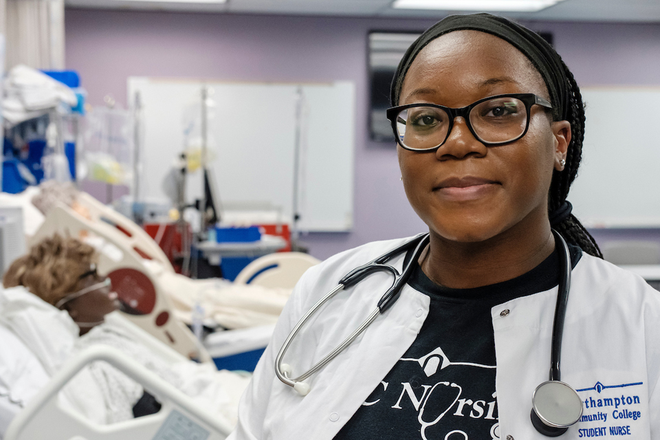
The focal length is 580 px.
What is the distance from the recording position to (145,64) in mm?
5766

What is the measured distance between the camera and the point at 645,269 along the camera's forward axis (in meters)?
3.46

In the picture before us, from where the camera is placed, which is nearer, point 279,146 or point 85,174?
point 85,174

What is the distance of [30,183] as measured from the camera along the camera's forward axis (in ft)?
13.6

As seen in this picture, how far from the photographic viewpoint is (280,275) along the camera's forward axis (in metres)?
3.53

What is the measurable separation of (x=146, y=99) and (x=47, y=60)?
117 cm

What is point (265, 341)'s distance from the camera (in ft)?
8.33

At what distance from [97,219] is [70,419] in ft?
8.52

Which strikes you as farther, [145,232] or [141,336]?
[145,232]

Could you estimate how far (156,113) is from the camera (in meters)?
5.74

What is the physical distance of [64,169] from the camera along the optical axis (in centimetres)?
385

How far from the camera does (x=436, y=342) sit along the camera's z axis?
81 centimetres

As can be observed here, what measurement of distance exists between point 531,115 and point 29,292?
1.92 meters

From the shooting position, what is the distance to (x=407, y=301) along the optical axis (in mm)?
873

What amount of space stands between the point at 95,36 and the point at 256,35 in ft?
5.14

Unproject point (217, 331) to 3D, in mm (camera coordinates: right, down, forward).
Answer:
(-581, 574, 2990)

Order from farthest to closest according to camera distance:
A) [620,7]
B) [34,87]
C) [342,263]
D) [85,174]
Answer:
[620,7]
[85,174]
[34,87]
[342,263]

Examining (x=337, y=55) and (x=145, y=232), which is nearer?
(x=145, y=232)

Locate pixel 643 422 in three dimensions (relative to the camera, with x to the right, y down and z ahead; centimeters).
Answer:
(35, 23, 64)

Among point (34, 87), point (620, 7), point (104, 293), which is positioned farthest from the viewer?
point (620, 7)

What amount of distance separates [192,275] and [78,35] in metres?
3.00

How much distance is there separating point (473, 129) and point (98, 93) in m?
5.70

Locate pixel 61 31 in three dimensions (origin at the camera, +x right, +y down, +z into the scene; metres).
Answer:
(-2.27, -1.59, 4.88)
